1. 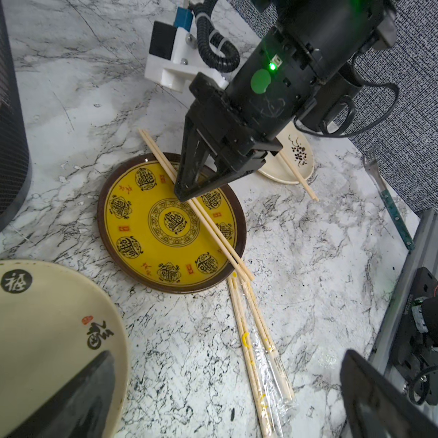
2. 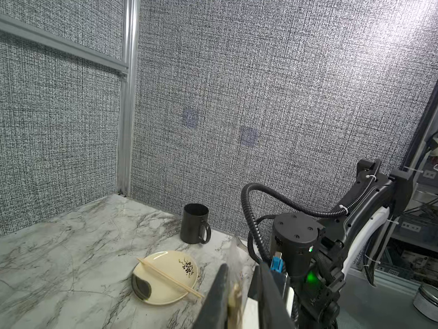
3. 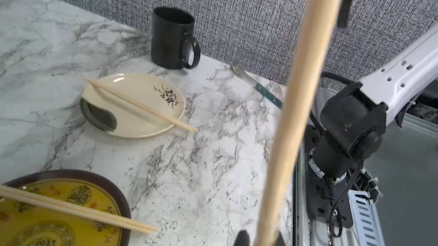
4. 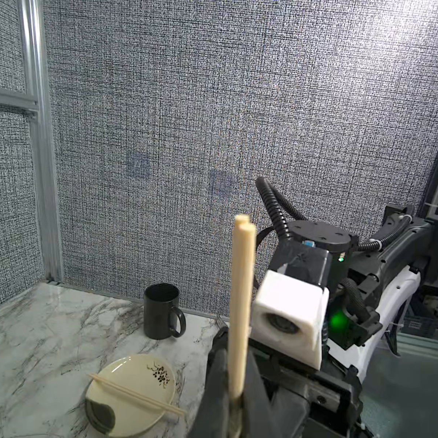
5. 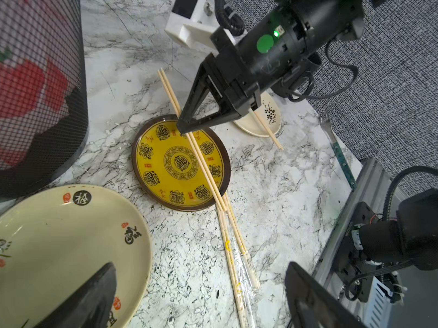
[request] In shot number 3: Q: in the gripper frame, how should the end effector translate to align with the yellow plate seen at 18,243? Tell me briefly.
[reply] Shift it 21.7 cm to the left and 11.4 cm down.
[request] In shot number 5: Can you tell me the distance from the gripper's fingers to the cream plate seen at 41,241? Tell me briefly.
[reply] Looks like 17.5 cm.
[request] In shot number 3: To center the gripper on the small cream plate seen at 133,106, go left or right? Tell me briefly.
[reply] The small cream plate seen at 133,106? left.
